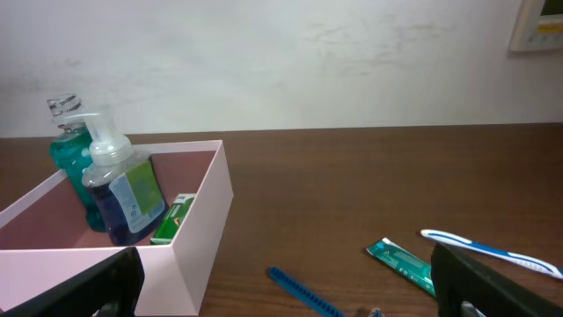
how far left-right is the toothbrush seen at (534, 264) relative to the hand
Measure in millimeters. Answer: Around 246 millimeters right.
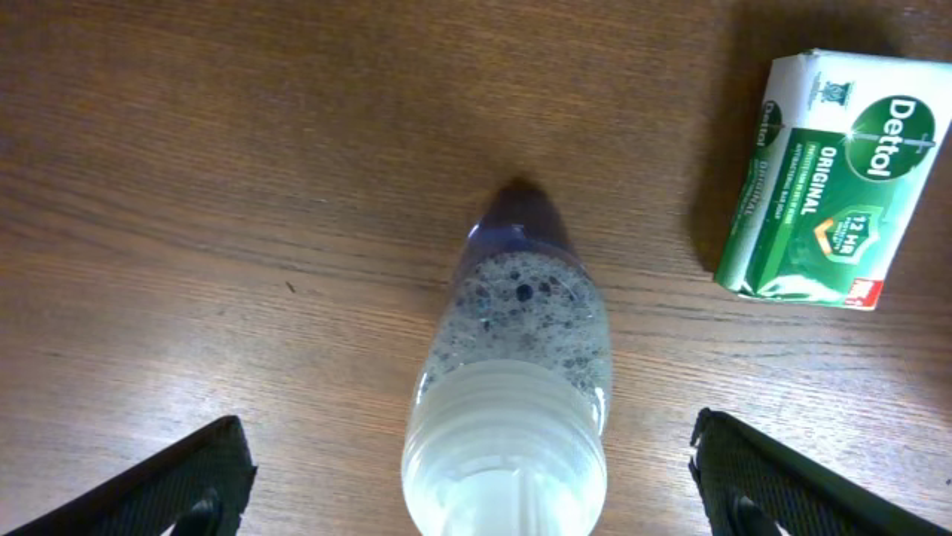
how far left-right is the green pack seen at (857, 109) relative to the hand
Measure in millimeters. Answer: Around 127 millimeters right.
